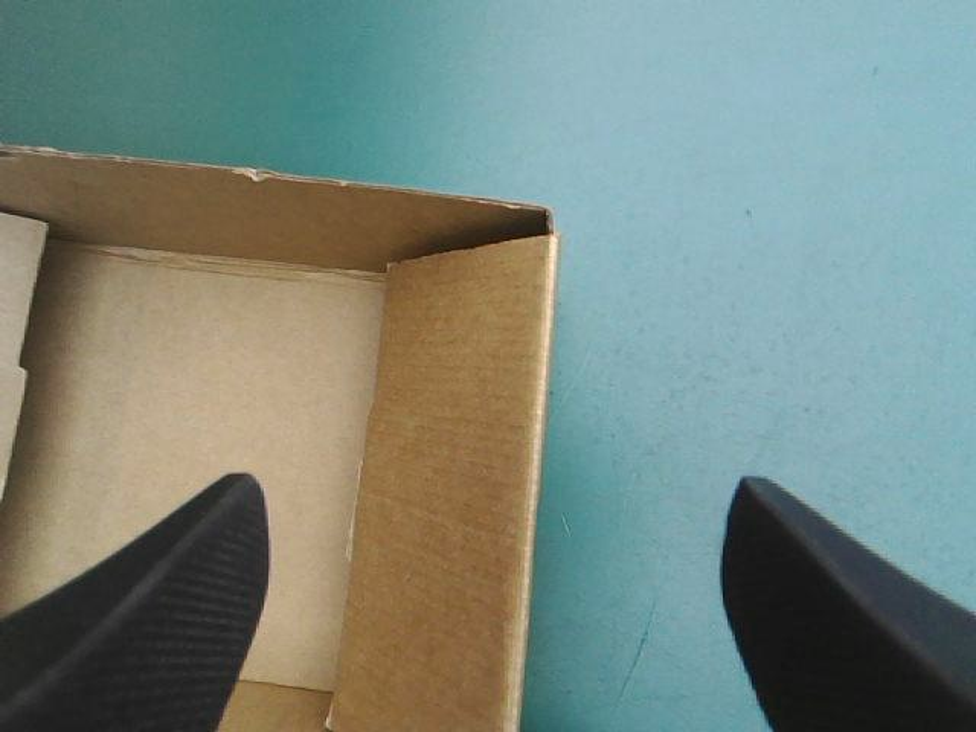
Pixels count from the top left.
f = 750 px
Is the box at (333, 339) sitting left or right of the fingertips? Tell me briefly. Answer: Left, as far as I can tell.
0.1 meters forward along the gripper axis — would that still leave it short of the box at (333, 339)? Answer: Yep
